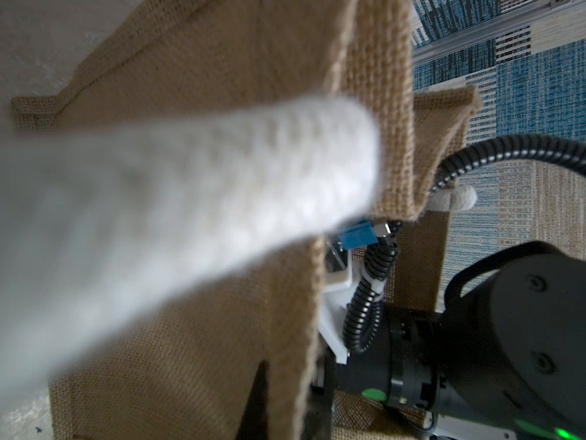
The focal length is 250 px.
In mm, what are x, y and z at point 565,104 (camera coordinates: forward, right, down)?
(560, 592, -236)

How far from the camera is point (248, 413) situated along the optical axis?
68 mm

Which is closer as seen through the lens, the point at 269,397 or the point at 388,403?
the point at 269,397

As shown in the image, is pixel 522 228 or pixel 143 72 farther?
pixel 522 228

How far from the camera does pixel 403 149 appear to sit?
0.214ft

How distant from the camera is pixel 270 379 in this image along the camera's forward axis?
0.236 feet

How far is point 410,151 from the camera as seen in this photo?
0.066m

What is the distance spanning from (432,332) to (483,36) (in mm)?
822

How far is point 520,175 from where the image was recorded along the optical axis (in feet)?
2.006

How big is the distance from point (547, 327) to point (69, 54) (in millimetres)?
318

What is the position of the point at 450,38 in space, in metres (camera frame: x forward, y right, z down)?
(0.702, 0.439, -0.475)

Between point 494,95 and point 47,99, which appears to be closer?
point 47,99

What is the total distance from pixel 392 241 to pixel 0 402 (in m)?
0.273

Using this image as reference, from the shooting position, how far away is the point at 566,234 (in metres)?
0.571

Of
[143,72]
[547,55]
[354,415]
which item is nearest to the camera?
[143,72]

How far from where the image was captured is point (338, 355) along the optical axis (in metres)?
0.145

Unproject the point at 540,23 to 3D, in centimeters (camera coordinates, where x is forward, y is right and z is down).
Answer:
(58.3, 56.2, -42.0)

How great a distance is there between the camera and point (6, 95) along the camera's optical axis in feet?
0.505

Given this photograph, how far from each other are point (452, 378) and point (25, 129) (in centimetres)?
30.6

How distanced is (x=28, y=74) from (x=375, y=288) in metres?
0.261

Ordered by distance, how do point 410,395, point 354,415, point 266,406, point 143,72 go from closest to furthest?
point 266,406 → point 143,72 → point 410,395 → point 354,415

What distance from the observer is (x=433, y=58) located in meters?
0.738

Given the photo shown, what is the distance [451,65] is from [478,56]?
0.200 ft
